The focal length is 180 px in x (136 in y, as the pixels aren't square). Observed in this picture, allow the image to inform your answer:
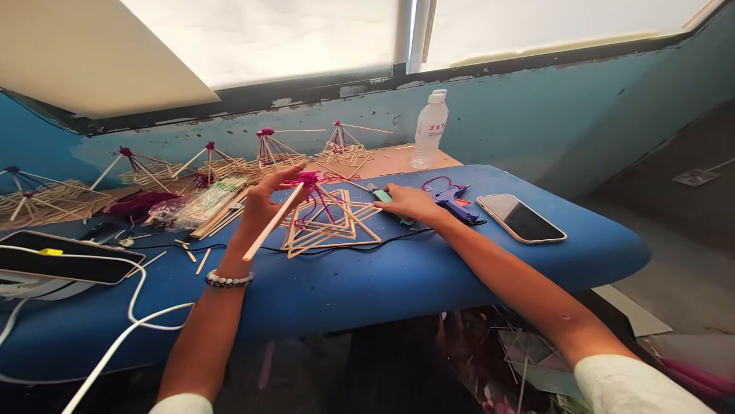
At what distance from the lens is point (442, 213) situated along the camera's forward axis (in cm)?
32.0

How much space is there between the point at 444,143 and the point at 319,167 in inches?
23.72

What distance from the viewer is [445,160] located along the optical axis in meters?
0.609

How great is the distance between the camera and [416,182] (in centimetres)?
51.1

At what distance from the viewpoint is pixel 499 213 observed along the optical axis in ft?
1.295

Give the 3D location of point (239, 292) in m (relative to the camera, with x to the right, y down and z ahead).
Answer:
(-0.179, 0.158, 0.237)

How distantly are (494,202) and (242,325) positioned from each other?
56.6cm

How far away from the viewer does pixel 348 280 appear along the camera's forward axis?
0.289 metres

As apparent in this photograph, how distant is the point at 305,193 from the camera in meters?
0.250

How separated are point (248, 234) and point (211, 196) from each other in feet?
1.010

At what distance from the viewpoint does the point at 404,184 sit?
1.669 feet

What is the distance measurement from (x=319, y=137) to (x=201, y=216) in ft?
1.690

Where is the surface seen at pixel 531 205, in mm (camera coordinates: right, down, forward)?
(332, -3, 416)

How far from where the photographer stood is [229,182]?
0.506 meters

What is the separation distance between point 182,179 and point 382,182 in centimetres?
74.8

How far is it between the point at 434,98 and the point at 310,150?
47.7 centimetres

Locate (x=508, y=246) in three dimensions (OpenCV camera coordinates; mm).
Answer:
(242, 91, 347)

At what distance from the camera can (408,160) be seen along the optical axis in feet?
2.021
